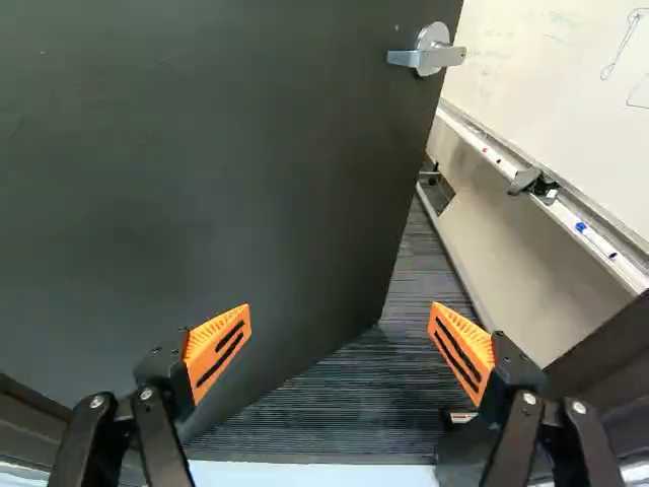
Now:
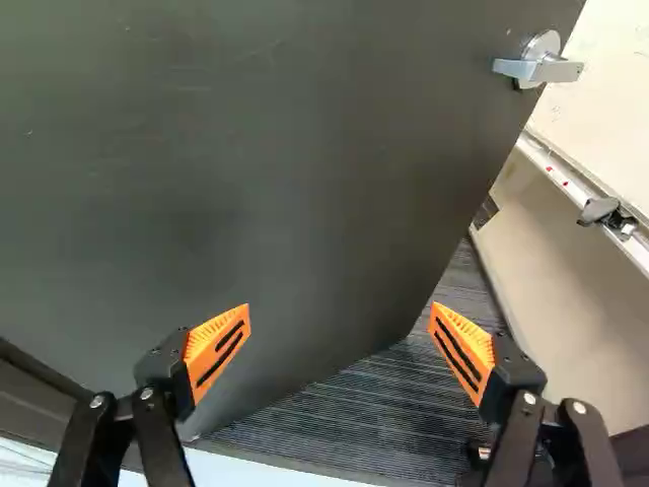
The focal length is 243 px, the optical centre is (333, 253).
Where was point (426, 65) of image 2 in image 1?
[326, 62]
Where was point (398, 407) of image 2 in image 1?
[376, 388]
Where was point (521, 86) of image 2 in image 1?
[421, 74]
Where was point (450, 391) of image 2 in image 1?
[424, 366]
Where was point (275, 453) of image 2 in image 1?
[260, 450]
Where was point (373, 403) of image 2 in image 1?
[352, 388]
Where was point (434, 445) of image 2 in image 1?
[413, 419]
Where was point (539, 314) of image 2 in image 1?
[496, 283]
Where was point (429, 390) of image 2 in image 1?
[404, 368]
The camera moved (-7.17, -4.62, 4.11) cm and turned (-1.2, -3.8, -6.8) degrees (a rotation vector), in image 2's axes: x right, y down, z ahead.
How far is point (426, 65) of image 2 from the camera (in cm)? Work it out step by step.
Same point in image 1: (326, 62)
Lens distortion: small
Corrected for the turn = (326, 62) rotated by (1.2, 3.8, 6.8) degrees = (366, 54)
Disparity in x = 366 - 426 = -60 px
Pixels from centre = 366 - 333 = 33 px
Depth = (focal length * move right - pixels from centre * move ahead) / disparity = (243 * (-7.17) - 33 * 4.11) / (-60) = (-1742.31 - 135.63) / (-60) = -1877.94 / (-60) = 31.3 cm
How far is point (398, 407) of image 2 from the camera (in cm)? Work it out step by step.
Same point in image 1: (376, 388)
Lens distortion: small
Corrected for the turn = (376, 388) rotated by (1.2, 3.8, 6.8) degrees = (376, 388)
Disparity in x = 376 - 398 = -22 px
Pixels from centre = 376 - 333 = 43 px
Depth = (focal length * move right - pixels from centre * move ahead) / disparity = (243 * (-7.17) - 43 * 4.11) / (-22) = (-1742.31 - 176.73) / (-22) = -1919.04 / (-22) = 87.2 cm
